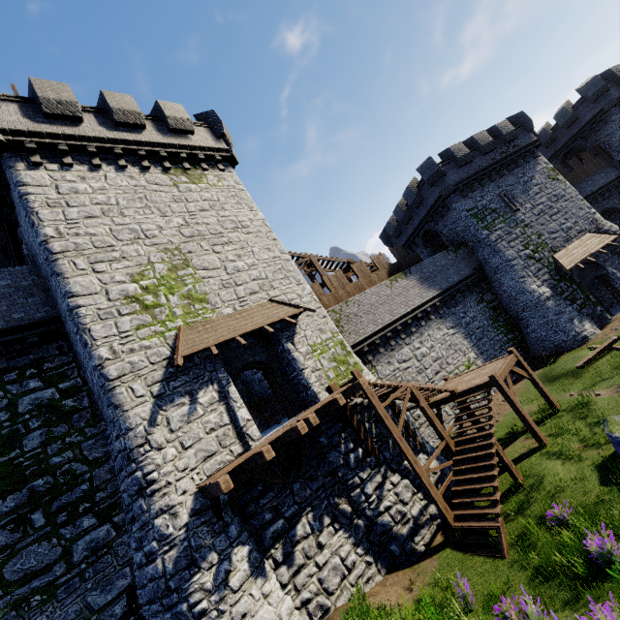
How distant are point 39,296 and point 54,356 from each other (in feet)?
7.84

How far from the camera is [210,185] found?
636 inches

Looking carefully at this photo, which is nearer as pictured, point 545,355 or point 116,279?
point 116,279

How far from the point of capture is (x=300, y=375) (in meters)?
12.9

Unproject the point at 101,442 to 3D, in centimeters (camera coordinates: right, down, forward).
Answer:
(-739, 468, 1098)

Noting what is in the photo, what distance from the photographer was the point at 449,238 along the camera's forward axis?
2652 centimetres

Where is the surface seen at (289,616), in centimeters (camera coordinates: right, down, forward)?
(-57, 842, 852)

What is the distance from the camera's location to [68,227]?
36.9 feet

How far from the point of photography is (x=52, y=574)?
29.2 ft

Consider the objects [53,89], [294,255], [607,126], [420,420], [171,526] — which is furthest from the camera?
[607,126]

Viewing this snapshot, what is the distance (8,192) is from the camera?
1270 cm

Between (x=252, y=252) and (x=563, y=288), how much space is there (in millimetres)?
22332

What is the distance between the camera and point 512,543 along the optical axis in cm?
921

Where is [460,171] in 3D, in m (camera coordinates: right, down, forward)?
(11.77, -10.78, 24.22)

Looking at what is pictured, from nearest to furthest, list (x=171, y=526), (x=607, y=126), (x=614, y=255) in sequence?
(x=171, y=526)
(x=614, y=255)
(x=607, y=126)

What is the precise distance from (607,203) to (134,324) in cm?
4034

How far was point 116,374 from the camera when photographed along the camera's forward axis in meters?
9.62

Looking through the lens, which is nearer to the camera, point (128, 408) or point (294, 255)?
point (128, 408)

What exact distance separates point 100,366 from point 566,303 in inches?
1084

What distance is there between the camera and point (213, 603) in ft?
25.1

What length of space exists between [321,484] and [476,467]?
623cm

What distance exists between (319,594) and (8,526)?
30.4 feet
